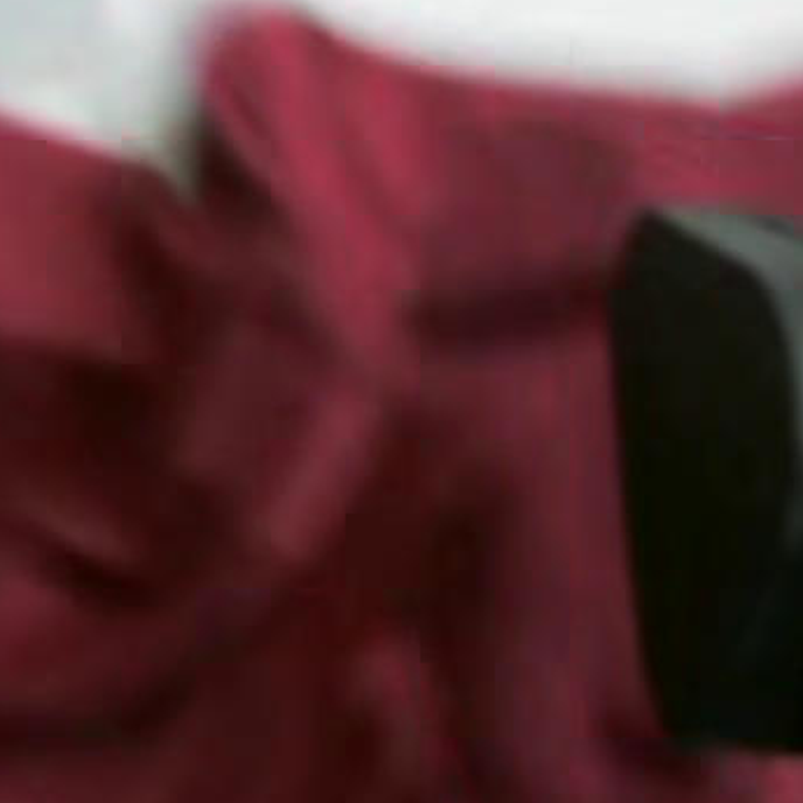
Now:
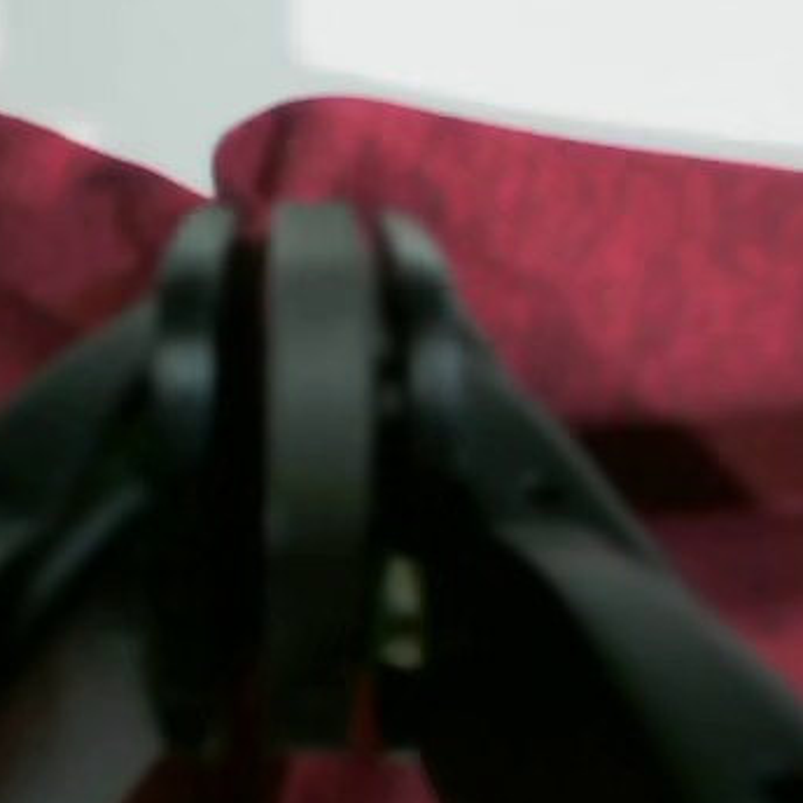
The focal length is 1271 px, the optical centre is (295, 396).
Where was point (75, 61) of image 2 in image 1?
out of view
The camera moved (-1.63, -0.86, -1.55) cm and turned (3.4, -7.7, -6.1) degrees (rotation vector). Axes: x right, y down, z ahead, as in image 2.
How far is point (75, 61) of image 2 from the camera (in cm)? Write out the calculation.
Match in image 1: out of view, so can't triangulate
Depth by eye ≈ 16.5 cm
